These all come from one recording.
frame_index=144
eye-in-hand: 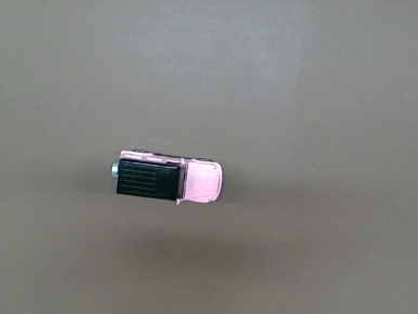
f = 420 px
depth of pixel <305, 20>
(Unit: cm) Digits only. 50.2
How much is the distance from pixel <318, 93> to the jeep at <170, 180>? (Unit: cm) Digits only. 20.7
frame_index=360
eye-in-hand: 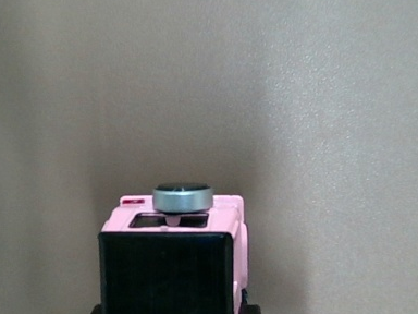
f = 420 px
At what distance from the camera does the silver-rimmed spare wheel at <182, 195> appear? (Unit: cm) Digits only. 13.1
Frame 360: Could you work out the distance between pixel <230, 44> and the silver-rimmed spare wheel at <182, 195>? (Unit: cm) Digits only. 7.0
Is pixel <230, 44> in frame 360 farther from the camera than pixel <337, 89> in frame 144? no
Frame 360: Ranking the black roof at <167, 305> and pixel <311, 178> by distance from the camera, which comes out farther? pixel <311, 178>
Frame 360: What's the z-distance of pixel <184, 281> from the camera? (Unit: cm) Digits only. 12.4
